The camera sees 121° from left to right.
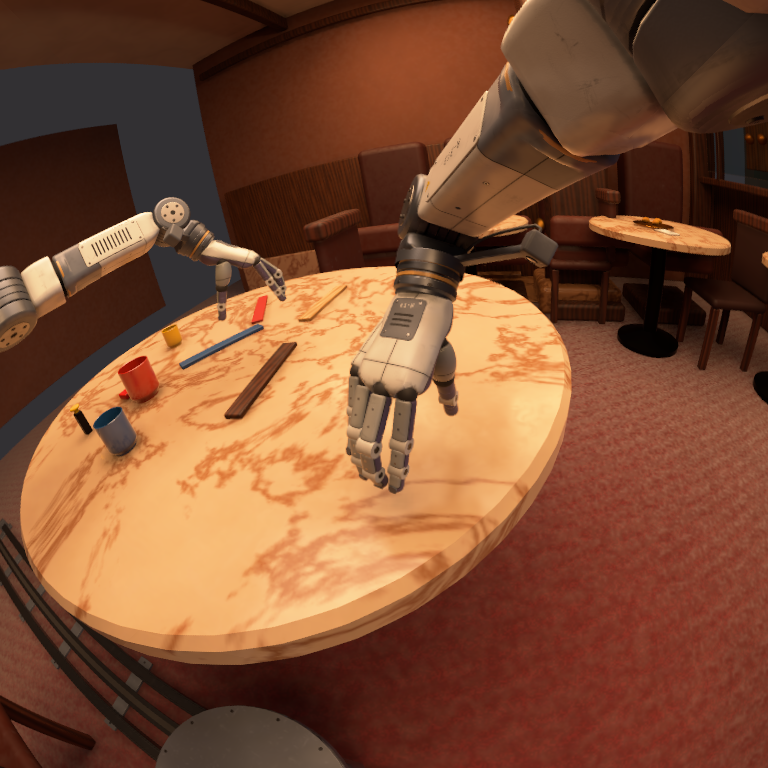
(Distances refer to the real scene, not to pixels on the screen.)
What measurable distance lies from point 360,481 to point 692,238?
205.0cm

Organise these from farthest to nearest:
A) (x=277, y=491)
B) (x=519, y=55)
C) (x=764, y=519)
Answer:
(x=764, y=519)
(x=277, y=491)
(x=519, y=55)

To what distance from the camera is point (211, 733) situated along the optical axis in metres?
0.448

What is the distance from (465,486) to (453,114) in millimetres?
3472

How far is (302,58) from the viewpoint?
256.6 centimetres

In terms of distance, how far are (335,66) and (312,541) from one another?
396.9 cm

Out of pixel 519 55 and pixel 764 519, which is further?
pixel 764 519

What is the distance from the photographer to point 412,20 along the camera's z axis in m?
2.148

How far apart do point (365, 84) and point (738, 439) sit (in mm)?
3912

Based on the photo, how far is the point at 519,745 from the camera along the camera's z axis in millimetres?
520

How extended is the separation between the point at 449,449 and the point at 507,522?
0.106 meters

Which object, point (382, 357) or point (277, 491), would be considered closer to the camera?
point (382, 357)

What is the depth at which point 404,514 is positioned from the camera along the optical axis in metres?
0.331

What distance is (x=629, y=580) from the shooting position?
2.695 feet

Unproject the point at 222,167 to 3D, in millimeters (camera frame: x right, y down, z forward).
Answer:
(-1888, -2532, 3447)

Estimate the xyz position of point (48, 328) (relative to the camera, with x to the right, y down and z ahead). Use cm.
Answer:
(-428.1, -70.8, 321.1)

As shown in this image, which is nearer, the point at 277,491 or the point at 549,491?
the point at 277,491

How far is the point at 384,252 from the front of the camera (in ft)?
7.853

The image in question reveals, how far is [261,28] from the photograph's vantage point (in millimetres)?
2387

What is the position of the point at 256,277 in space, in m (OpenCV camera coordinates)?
(-1.534, -1.281, 4.073)

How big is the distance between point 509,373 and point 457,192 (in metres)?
0.339

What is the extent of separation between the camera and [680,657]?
555 mm

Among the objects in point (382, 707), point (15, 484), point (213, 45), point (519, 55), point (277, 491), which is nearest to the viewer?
point (519, 55)
